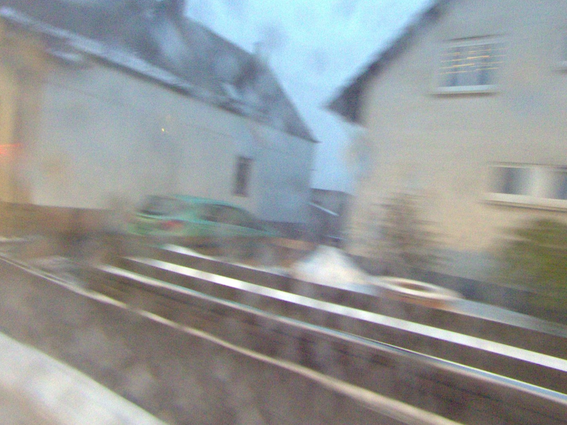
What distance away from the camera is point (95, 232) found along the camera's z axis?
1140 centimetres

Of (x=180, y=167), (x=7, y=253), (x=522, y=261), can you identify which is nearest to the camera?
(x=522, y=261)

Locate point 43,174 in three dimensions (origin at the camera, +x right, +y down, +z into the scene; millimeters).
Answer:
(-5851, -881, 10320)

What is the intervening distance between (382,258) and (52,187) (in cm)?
832

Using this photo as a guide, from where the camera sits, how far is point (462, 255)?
28.0ft

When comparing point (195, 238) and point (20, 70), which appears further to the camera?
point (20, 70)

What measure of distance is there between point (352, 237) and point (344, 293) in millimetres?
3671

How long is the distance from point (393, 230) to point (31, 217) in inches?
338

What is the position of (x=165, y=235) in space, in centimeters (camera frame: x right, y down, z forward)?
(-220, 41, 768)

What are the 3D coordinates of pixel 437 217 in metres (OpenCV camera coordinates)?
(3.55, 0.11, 8.88)

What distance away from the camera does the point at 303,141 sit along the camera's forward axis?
1824cm

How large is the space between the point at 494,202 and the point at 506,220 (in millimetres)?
445

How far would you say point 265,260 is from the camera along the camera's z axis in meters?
8.64

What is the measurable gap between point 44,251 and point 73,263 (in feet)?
4.96

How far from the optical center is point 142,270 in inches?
206

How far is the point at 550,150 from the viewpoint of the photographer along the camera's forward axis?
7581 millimetres

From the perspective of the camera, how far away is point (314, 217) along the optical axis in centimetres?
2022

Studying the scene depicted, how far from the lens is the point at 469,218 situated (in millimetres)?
8470

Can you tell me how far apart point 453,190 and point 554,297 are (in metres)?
3.74

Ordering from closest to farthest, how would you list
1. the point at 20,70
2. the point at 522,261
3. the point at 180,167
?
the point at 522,261
the point at 20,70
the point at 180,167

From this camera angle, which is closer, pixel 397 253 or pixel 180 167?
pixel 397 253

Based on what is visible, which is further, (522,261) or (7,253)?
(7,253)

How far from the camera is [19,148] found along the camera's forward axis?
9.86 metres
